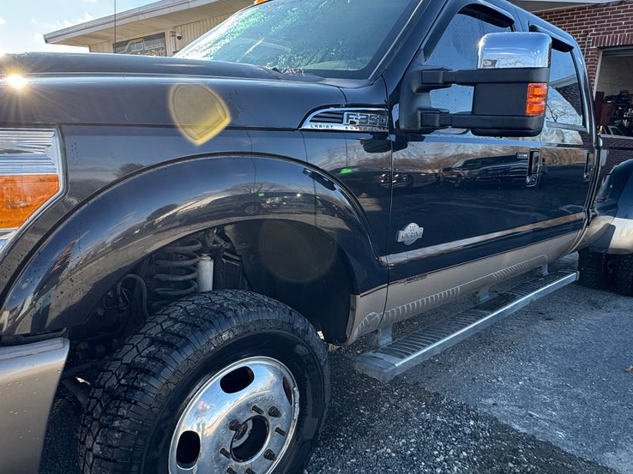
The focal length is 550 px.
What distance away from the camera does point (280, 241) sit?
2.12m

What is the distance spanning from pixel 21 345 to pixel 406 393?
2090mm

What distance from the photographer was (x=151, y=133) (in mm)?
1499

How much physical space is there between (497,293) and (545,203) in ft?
2.44

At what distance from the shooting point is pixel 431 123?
2131 millimetres

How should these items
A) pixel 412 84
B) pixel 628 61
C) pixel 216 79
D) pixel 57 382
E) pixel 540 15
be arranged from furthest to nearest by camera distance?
pixel 628 61 > pixel 540 15 > pixel 412 84 > pixel 216 79 > pixel 57 382

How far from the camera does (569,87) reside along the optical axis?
373cm

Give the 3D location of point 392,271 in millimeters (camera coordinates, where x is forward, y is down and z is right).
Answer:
(2221, 144, 307)

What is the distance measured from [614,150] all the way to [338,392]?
3.11 meters

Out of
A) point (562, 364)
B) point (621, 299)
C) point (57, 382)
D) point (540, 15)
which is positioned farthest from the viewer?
point (540, 15)

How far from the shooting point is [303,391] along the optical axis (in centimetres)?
197

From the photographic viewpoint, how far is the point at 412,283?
236cm

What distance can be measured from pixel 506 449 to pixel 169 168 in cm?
193

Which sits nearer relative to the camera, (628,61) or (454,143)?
(454,143)

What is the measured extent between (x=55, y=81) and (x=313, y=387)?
127 cm

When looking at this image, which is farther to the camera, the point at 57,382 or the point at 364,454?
the point at 364,454

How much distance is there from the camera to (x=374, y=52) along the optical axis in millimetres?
2258

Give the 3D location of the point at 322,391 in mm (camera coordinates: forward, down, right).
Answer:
(2000, 574, 21)

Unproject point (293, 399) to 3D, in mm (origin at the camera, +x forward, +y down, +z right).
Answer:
(1951, 592, -82)

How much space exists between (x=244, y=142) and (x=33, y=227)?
25.1 inches

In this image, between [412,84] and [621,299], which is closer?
[412,84]

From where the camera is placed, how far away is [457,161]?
7.99 feet

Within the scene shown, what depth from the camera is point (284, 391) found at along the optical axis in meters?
1.91
